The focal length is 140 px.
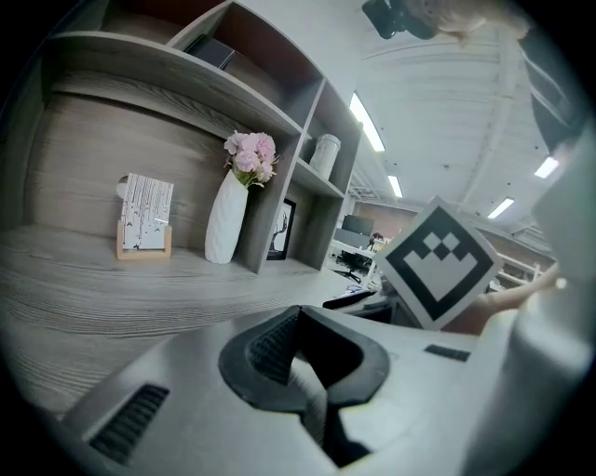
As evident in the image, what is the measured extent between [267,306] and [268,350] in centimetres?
14.5

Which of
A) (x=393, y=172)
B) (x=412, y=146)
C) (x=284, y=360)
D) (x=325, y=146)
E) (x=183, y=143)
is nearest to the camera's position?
(x=284, y=360)

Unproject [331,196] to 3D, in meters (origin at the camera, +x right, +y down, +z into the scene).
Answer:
(0.125, -0.150, 0.491)

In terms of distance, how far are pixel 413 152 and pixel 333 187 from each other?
3.06 metres

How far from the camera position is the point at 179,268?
20.5 cm

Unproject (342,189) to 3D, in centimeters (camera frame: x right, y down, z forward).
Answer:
(16.0, -17.1, 46.5)

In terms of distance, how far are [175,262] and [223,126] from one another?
1.016ft

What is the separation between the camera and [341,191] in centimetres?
43.7

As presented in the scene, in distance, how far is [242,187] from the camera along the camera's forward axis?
27.5 cm

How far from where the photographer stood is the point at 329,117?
0.41 meters

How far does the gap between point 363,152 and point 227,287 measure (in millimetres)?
3596

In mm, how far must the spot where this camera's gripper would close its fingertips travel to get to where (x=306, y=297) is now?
175

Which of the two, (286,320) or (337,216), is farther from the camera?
(337,216)

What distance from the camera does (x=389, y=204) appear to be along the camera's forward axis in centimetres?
417.9

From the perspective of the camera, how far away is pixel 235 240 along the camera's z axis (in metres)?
0.30

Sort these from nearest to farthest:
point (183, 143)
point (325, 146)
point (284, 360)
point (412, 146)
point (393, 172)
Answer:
1. point (284, 360)
2. point (183, 143)
3. point (325, 146)
4. point (412, 146)
5. point (393, 172)

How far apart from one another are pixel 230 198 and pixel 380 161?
3.49m

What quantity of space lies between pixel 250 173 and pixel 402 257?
0.28m

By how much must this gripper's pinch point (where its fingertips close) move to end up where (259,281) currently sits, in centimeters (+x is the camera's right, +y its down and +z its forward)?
(-8.4, 3.6, 16.5)

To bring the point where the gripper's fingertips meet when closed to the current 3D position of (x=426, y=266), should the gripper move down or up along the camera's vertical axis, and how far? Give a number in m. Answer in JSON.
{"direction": "up", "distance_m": 0.036}

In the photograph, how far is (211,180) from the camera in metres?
0.29

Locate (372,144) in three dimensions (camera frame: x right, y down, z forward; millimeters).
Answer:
(1207, -1495, 1847)

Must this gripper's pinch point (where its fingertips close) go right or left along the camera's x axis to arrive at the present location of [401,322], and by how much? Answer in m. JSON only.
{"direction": "right", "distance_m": 0.060}

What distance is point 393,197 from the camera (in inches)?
160.53

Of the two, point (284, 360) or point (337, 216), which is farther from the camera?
point (337, 216)

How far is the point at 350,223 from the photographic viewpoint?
2627 mm

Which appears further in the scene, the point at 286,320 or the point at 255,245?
the point at 255,245
